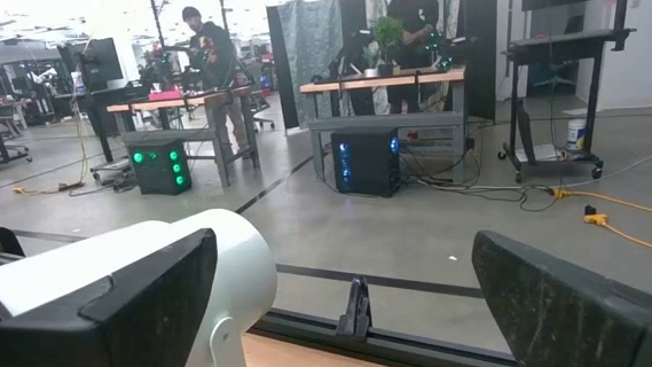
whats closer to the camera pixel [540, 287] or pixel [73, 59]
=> pixel [540, 287]
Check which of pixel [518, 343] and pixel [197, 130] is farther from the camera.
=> pixel [197, 130]
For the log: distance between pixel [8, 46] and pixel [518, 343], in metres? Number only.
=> 5.98
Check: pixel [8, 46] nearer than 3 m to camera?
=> No
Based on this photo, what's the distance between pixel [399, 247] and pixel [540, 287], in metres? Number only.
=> 2.06
